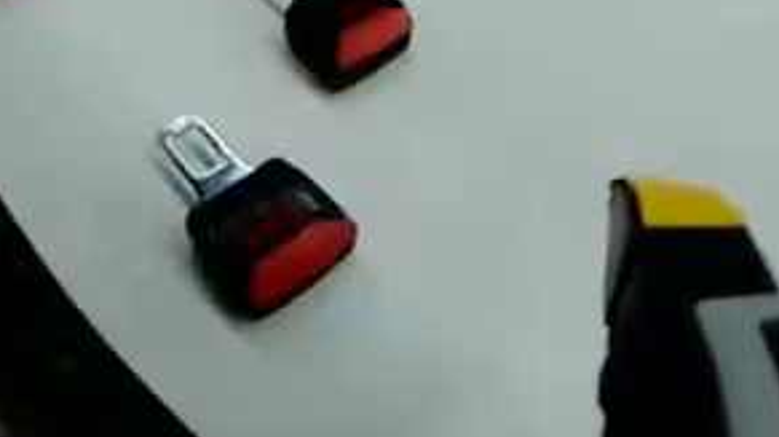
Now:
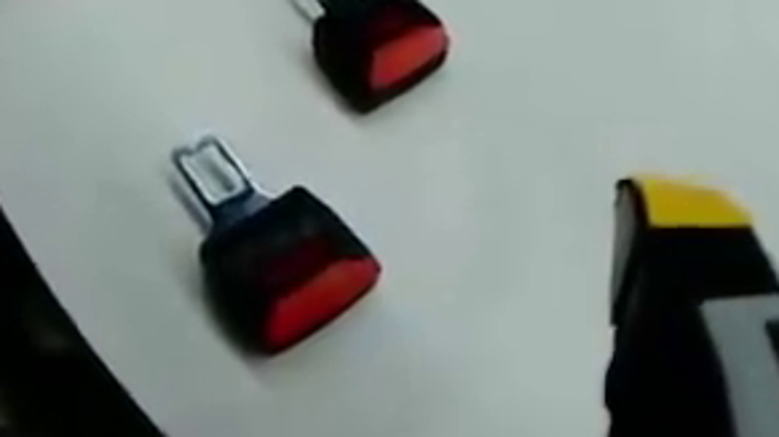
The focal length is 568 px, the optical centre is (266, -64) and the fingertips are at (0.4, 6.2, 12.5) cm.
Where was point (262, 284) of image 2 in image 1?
[245, 248]
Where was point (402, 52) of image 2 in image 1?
[368, 33]
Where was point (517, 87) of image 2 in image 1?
[484, 64]
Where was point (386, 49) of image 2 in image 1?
[352, 31]
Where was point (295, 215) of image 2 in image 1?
[274, 184]
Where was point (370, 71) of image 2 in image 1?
[338, 51]
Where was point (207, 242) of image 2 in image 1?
[192, 215]
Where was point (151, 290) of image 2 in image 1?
[143, 264]
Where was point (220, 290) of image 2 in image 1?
[207, 260]
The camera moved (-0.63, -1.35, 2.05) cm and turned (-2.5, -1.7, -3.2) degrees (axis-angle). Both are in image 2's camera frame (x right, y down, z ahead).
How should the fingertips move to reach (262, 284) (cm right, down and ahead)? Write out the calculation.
Match in image 1: (245, 248)
Lens distortion: too large to triangulate
Estimated depth: about 15.6 cm
Right of the camera: about -0.1 cm
Down from the camera: about 11.0 cm
From the fingertips = (right, down, depth) - fingertips = (-0.1, 11.0, 15.6) - (0.4, 6.2, 12.5) = (-0.5, 4.8, 3.1) cm
Between the fingers? no
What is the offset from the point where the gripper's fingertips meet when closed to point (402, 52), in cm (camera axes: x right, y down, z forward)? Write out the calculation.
Match in image 1: (368, 33)
Lens distortion: small
With the camera's turn undone = (368, 33) rotated by (2.5, 1.7, 3.2) degrees = (380, 14)
Parallax in y = 14 - 52 = -38 px
Pixels from centre = 14 - (-64) = 78 px
Depth = (focal length * move down - pixels from centre * move ahead) / parallax = (568 * (-1.35) - 78 * 2.05) / (-38) = (-766.8 - 159.9) / (-38) = -926.7 / (-38) = 24.4 cm
Right of the camera: about 6.0 cm
Down from the camera: about 5.1 cm
From the fingertips = (right, down, depth) - fingertips = (6.0, 5.1, 24.4) - (0.4, 6.2, 12.5) = (5.6, -1.1, 11.9) cm
Between the fingers? no
